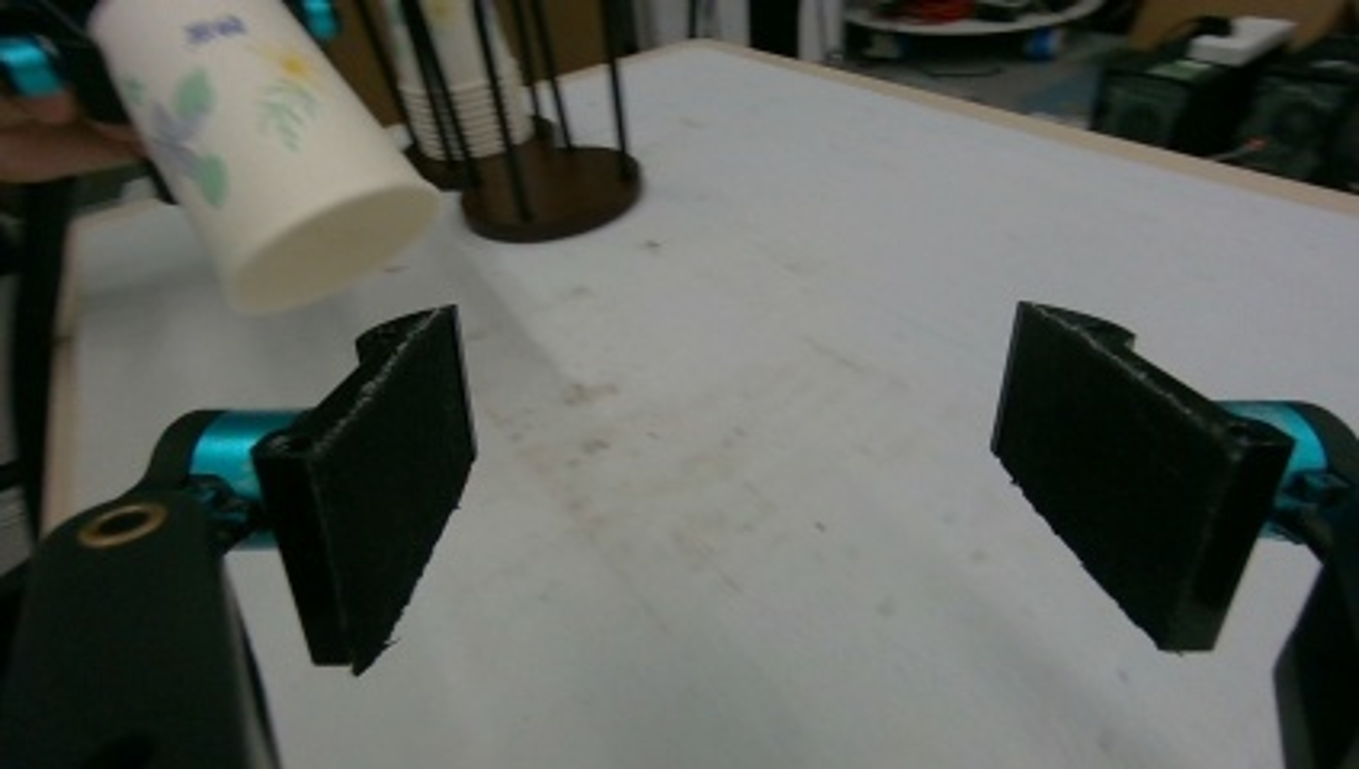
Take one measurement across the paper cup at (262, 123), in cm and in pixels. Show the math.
Real span ≈ 5.4 cm
Edge pixels: (165, 176), (340, 81)
Span in pixels = √((340 − 165)² + (176 − 81)²) = 199 px
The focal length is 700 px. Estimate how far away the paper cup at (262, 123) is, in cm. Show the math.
Distance = focal length × real span / span in pixels = 700 × 5.4 / 199 = 19.0 cm
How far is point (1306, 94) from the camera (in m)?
1.153
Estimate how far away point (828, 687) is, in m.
0.171
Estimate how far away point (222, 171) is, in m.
0.184
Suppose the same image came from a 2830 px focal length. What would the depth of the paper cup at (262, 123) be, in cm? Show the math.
Distance = focal length × real span / span in pixels = 2830 × 5.4 / 199 = 76.8 cm
